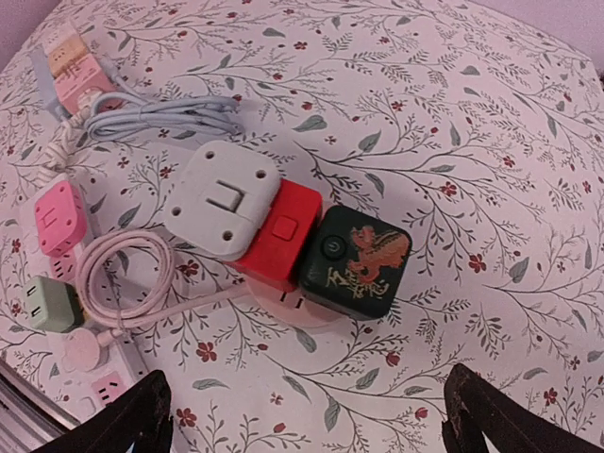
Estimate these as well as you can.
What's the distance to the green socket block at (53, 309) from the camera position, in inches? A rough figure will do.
8 in.
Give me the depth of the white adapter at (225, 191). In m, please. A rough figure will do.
0.18 m.
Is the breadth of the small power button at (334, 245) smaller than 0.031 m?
Yep.
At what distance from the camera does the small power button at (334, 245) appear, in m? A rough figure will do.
0.18 m.
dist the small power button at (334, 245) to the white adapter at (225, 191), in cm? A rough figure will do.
7 cm.
